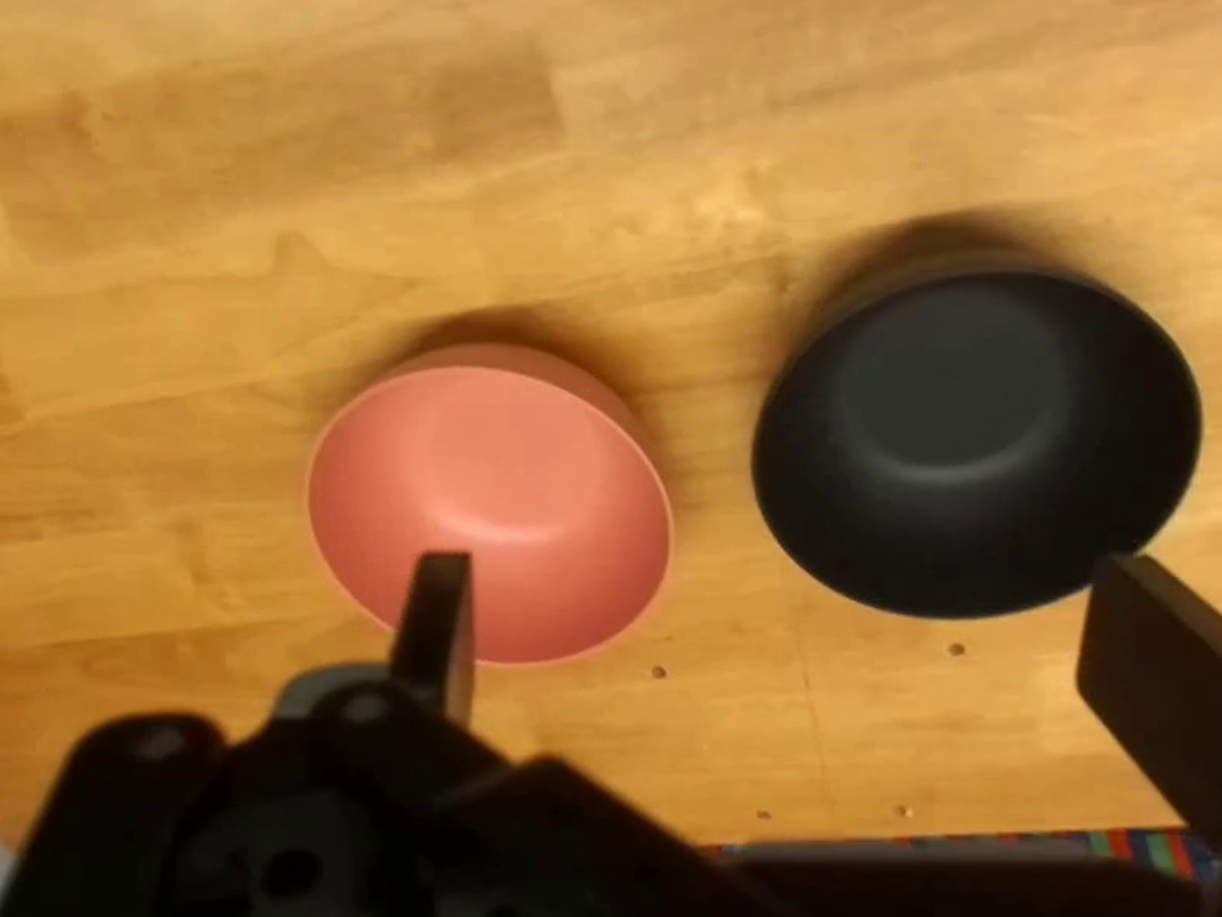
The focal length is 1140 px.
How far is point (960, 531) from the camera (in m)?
0.534
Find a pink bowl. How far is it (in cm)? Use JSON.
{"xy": [499, 476], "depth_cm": 57.6}
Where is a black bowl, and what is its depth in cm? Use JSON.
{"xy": [973, 437], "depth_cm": 52.3}
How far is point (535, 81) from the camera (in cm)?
46.5
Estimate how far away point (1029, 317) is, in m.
0.485
